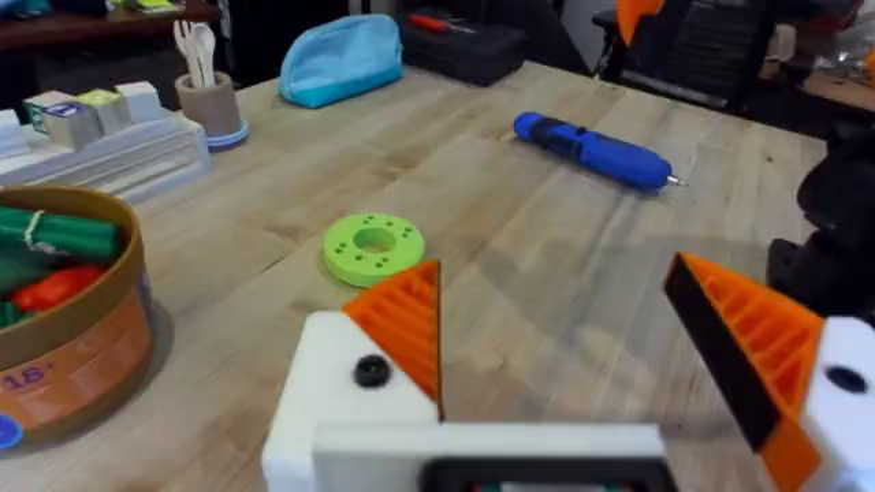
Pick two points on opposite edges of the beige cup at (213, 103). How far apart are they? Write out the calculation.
Physical size ~ 5.5 cm
Endpoints: (184, 110), (234, 98)
Size in pixels = sqrt((234 - 184)**2 + (110 - 98)**2) = 51 px
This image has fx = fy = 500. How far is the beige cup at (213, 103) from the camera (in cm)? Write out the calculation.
Distance = focal length * physical size / size in pixels = 500 * 5.5 / 51 = 53.9 cm
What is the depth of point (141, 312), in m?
0.299
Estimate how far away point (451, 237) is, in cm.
48.3
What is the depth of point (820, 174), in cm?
33.1
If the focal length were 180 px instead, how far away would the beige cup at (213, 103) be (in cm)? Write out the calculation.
Distance = focal length * physical size / size in pixels = 180 * 5.5 / 51 = 19.4 cm
